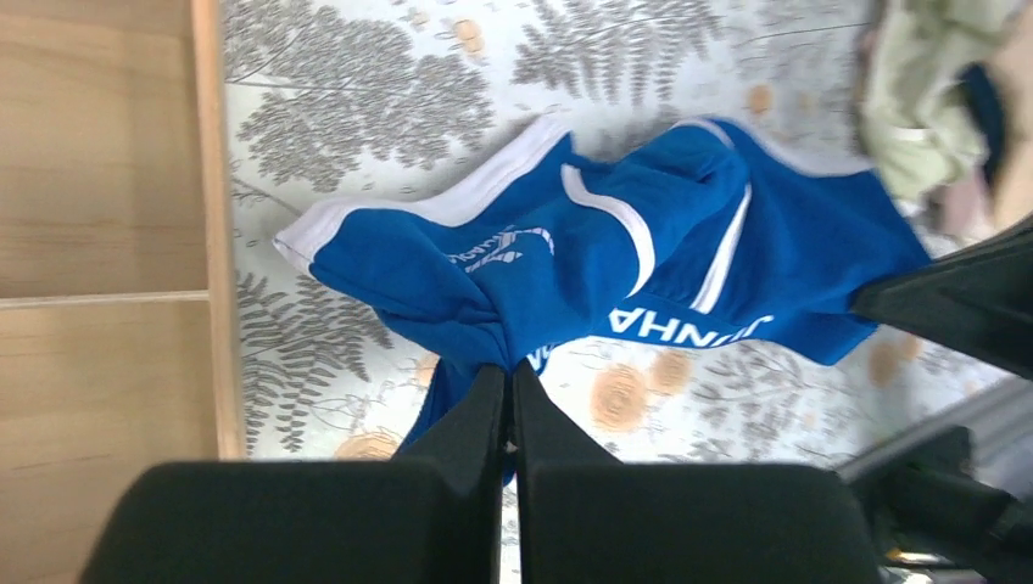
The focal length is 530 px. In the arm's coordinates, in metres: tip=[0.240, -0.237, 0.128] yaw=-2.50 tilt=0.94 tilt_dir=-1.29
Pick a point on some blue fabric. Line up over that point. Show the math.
Blue fabric: pixel (492, 286)
Where the gripper would land: (408, 331)
Gap right in the image ≈ 0.003 m
Gap up in the image ≈ 0.022 m
Image right, in the arm's axes = (cos(yaw), sin(yaw)) = (cos(-2.50), sin(-2.50)) = (-0.801, -0.598)
Image up, in the arm's axes = (-sin(yaw), cos(yaw)) = (0.598, -0.801)
Move = gap right · image right + gap up · image up = 0.003 · (-0.801, -0.598) + 0.022 · (0.598, -0.801) = (0.011, -0.019) m
Goal = tip + move = (0.240, -0.237) + (0.011, -0.019) = (0.251, -0.256) m
Length of the move = √(0.011² + (-0.019)²) = 0.022 m
Lined up already (within 0.02 m)? 0.022 ≥ 0.02, so no
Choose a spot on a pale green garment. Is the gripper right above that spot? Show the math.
Pale green garment: pixel (941, 35)
Where the gripper would land: (408, 331)
Gap right in the image ≈ 0.382 m
Gap up in the image ≈ 0.208 m
Image right, in the arm's axes = (cos(yaw), sin(yaw)) = (cos(-2.50), sin(-2.50)) = (-0.801, -0.598)
Image up, in the arm's axes = (-sin(yaw), cos(yaw)) = (0.598, -0.801)
Move = gap right · image right + gap up · image up = 0.382 · (-0.801, -0.598) + 0.208 · (0.598, -0.801) = (-0.182, -0.395) m
Goal = tip + move = (0.240, -0.237) + (-0.182, -0.395) = (0.058, -0.632) m
Length of the move = √((-0.182)² + (-0.395)²) = 0.435 m
Lined up (within 0.02 m)? 0.435 ≥ 0.02, so no
